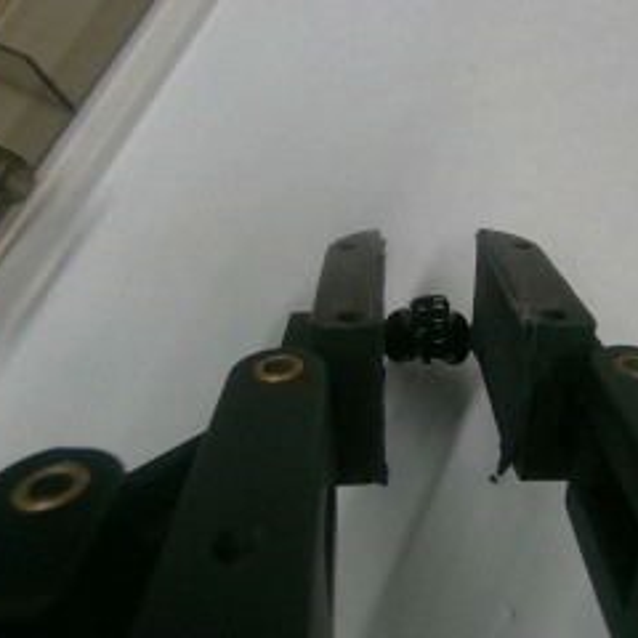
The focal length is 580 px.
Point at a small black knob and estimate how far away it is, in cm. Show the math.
Position in the image: (424, 330)
Opposite edges: (426, 296), (426, 362)
Apparent size = 362 - 296 = 66 px
Physical size ≈ 1.2 cm
Depth = focal length × physical size / apparent size = 580 × 1.2 / 66 = 10.5 cm
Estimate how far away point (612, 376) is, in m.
0.075
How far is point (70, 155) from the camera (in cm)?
12.9
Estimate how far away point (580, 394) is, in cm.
8.1
